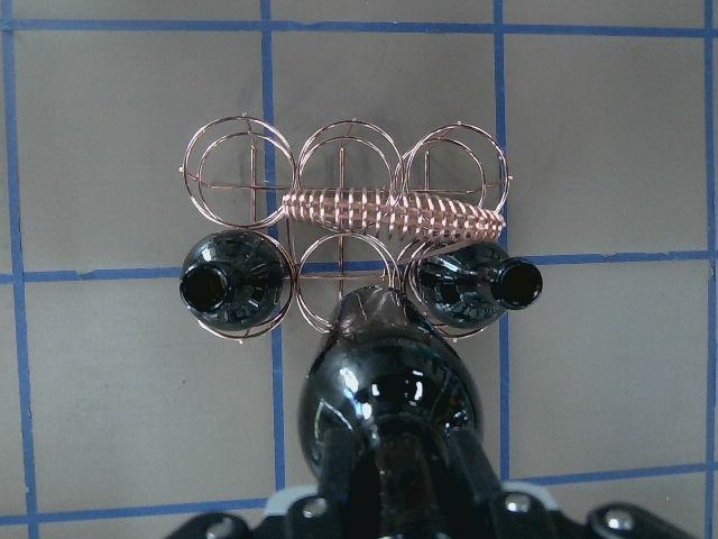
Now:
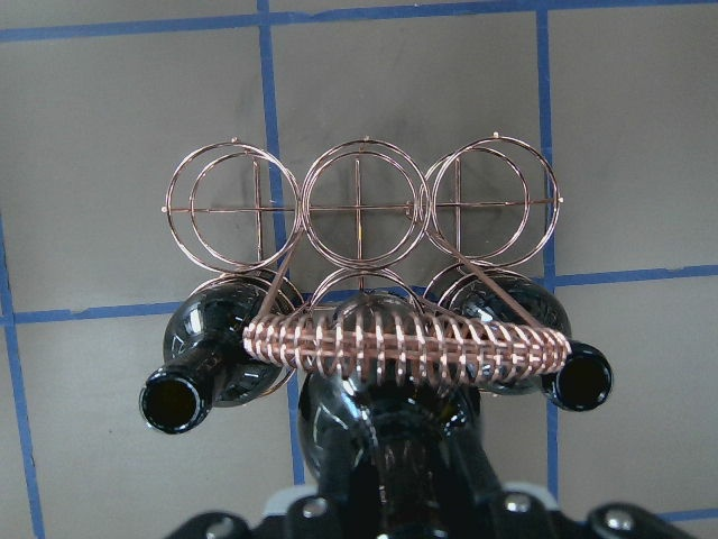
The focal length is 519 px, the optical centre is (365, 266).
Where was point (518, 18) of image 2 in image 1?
[479, 38]
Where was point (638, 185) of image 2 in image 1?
[577, 182]
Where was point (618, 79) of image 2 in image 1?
[561, 92]
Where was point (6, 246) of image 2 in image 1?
[21, 211]
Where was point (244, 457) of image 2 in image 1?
[229, 412]
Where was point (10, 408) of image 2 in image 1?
[12, 361]
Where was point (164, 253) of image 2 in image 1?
[167, 223]
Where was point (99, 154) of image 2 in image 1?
[113, 132]
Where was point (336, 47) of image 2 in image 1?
[326, 53]
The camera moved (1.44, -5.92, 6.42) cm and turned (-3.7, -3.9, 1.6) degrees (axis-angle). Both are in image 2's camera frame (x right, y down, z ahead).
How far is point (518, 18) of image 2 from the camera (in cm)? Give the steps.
Same point in image 1: (479, 38)
Lens distortion: small
Without the rotation = (479, 38) rotated by (3.7, 3.9, -1.6) degrees = (514, -11)
Disparity in y = -11 - 18 = -29 px
Pixels from centre = -11 - 266 = -277 px
Depth = (focal length × move down - pixels from centre × move ahead) / disparity = (519 × (-5.92) - (-277) × 6.42) / (-29) = (-3072.48 - (-1778.34)) / (-29) = -1294.14 / (-29) = 44.6 cm
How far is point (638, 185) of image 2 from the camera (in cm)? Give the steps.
Same point in image 1: (577, 182)
Lens distortion: small
Without the rotation = (577, 182) rotated by (3.7, 3.9, -1.6) degrees = (620, 137)
Disparity in y = 137 - 185 = -48 px
Pixels from centre = 137 - 266 = -129 px
Depth = (focal length × move down - pixels from centre × move ahead) / disparity = (519 × (-5.92) - (-129) × 6.42) / (-48) = (-3072.48 - (-828.18)) / (-48) = -2244.3 / (-48) = 46.8 cm
